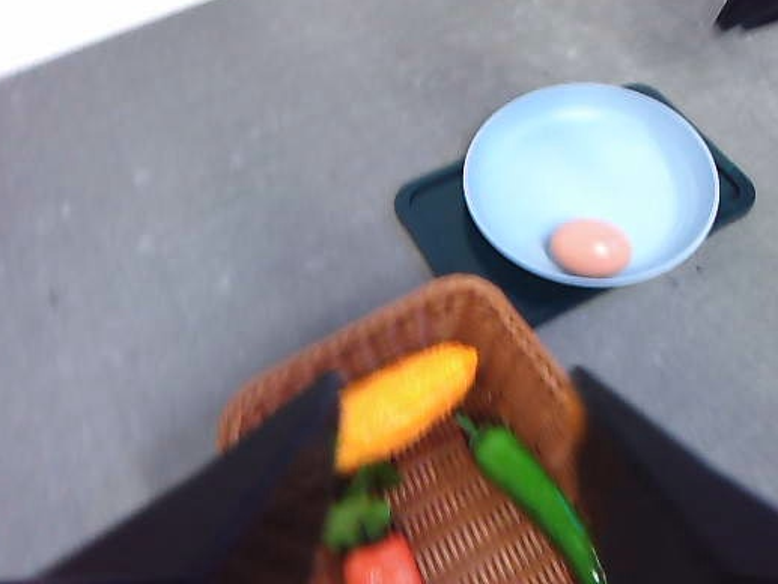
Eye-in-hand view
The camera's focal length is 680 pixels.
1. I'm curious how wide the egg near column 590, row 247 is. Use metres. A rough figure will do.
0.06 m
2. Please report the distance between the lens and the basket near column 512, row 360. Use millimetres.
450 mm
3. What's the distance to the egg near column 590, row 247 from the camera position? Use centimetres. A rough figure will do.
51 cm
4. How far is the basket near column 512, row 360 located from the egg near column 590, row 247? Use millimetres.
111 mm
